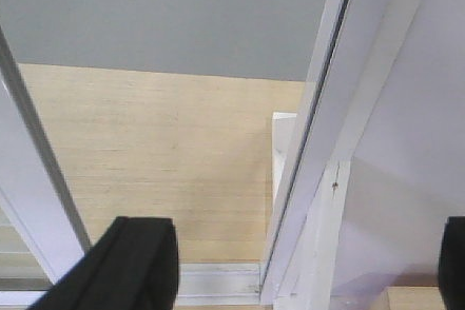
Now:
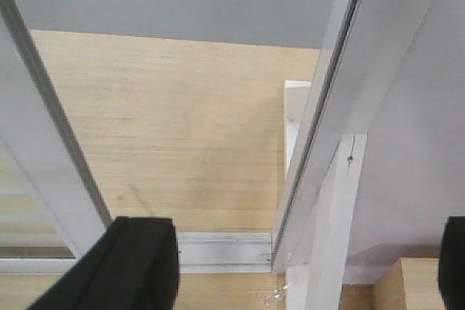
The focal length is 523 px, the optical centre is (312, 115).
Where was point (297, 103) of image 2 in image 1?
[285, 135]
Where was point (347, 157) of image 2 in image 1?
[332, 184]
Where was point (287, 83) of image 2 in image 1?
[275, 115]
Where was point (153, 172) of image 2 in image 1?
[141, 204]
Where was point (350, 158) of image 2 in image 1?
[335, 185]
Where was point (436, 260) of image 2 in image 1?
[422, 287]
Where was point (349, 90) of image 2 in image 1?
[333, 117]
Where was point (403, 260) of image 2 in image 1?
[389, 289]
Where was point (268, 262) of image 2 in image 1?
[256, 293]
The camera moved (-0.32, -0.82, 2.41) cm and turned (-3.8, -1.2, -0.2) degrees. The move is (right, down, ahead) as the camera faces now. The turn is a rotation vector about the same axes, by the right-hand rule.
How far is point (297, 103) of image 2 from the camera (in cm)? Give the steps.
Match in image 1: (285, 135)
Lens distortion: small
Without the rotation = (285, 135) rotated by (3.8, 1.2, 0.2) degrees = (296, 100)
Disparity in y = 100 - 103 = -3 px, too small to triangulate
Estimated depth: about 127.8 cm
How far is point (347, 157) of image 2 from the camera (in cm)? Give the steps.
Match in image 1: (332, 184)
Lens distortion: small
Without the rotation = (332, 184) rotated by (3.8, 1.2, 0.2) degrees = (343, 149)
Disparity in y = 149 - 157 = -8 px, too small to triangulate
Estimated depth: about 61.9 cm
